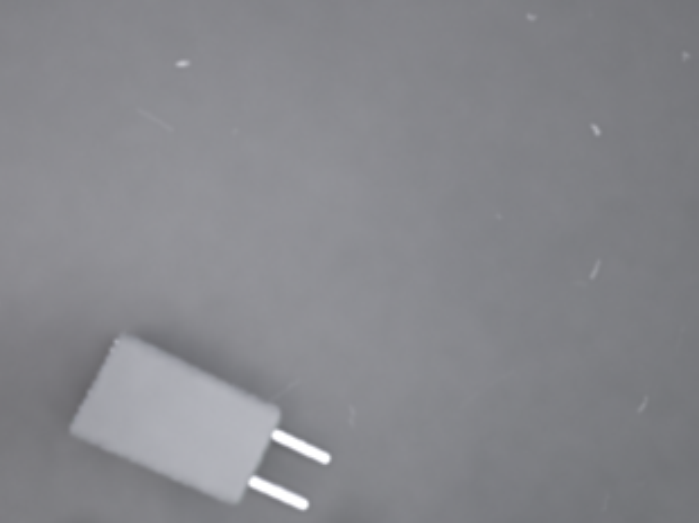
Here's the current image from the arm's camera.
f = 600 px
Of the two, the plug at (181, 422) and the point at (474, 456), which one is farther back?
the point at (474, 456)
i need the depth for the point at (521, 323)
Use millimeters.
~191 millimeters
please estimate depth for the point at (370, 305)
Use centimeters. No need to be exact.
~17 centimeters
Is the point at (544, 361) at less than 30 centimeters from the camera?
yes
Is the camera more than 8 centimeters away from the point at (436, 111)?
yes
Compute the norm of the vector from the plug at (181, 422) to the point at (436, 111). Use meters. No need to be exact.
~0.12 meters
